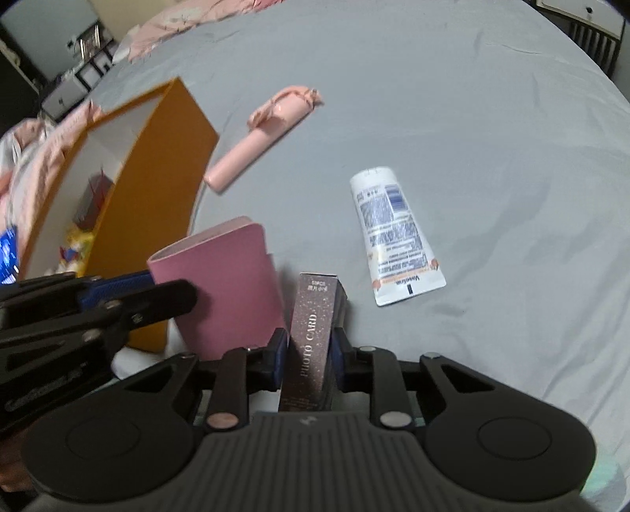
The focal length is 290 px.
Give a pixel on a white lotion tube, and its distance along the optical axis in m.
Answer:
[395, 232], 0.230 m

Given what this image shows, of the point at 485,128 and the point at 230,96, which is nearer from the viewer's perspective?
the point at 485,128

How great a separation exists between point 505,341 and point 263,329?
0.186 meters

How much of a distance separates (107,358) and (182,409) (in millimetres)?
54

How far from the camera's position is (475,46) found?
1.129ft

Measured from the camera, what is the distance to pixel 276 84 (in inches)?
15.78

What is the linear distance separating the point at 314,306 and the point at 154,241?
200mm

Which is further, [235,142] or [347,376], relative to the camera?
[235,142]

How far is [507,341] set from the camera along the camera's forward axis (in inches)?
7.50

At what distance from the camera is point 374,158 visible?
290 millimetres

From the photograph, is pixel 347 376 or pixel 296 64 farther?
pixel 296 64

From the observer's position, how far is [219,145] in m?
0.365

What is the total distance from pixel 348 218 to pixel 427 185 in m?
0.084

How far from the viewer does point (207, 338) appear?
0.172m

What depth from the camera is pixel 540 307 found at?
0.191 meters

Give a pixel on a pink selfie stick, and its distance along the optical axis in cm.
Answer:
[262, 137], 32.0 cm

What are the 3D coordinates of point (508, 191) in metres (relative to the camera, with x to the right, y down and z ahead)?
(0.194, -0.072, 0.237)

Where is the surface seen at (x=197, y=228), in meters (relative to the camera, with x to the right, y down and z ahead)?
(-0.129, -0.041, 0.316)

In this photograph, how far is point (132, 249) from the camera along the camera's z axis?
0.233m
